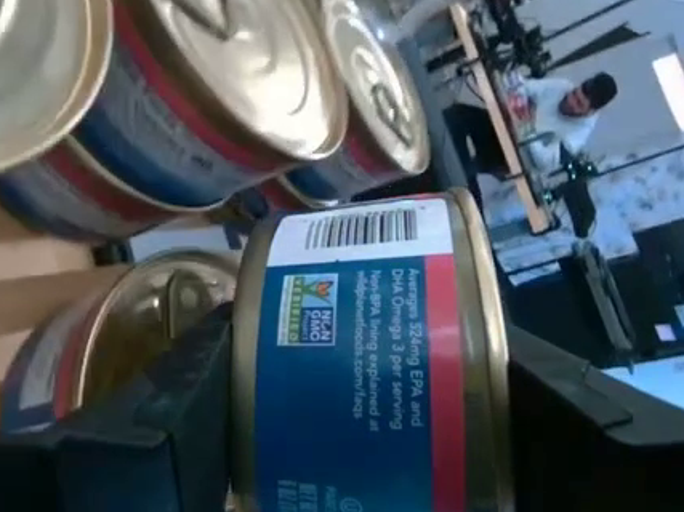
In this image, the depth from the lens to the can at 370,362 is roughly 81 mm.
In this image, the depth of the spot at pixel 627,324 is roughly 2711 mm.
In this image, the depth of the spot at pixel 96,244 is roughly 161 mm.
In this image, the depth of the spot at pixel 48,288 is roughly 150 mm.
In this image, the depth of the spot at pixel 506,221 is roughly 2937 mm.
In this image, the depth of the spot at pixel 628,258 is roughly 2673 mm.
